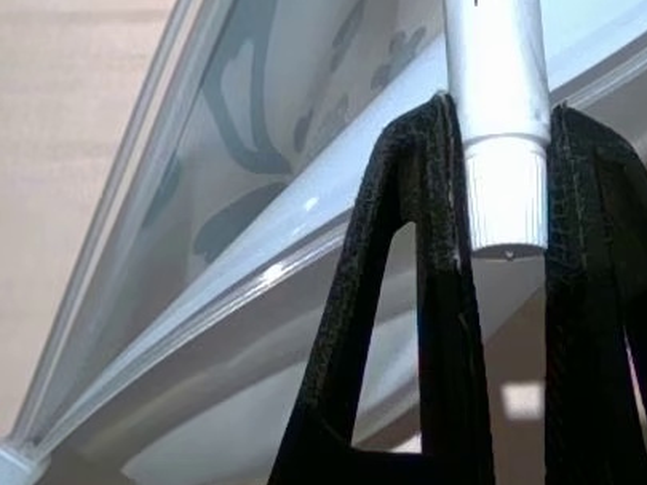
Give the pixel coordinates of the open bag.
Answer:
(280, 2)

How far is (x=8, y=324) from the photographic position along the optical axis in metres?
0.278

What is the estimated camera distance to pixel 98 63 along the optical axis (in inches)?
11.41

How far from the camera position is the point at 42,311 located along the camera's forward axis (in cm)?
27.7

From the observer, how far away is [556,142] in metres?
0.117

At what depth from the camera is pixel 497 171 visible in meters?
0.116
